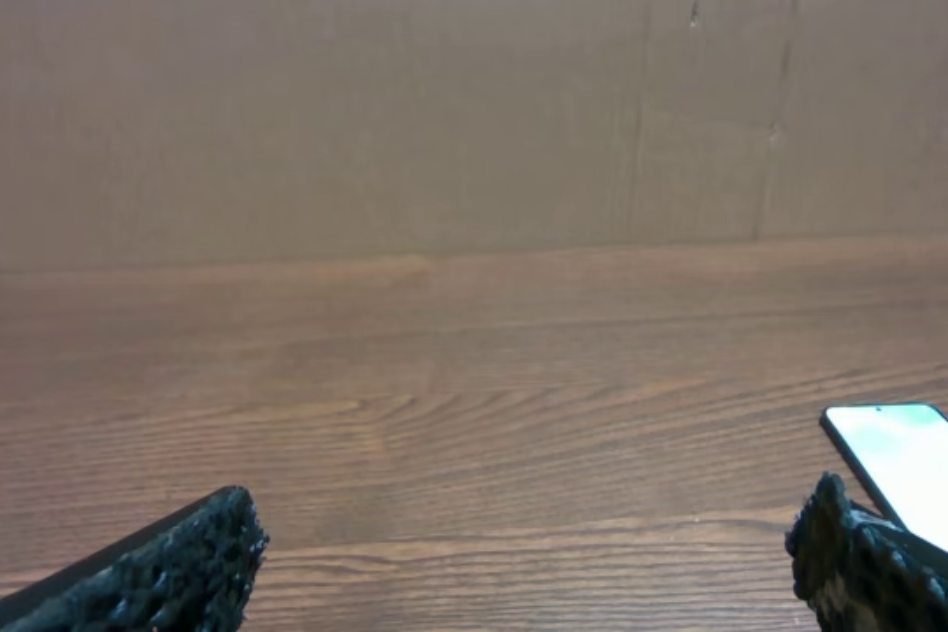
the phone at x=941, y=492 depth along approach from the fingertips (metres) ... 0.164
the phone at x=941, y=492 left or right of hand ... right
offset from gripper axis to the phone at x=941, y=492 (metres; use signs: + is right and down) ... 0.220, 0.149
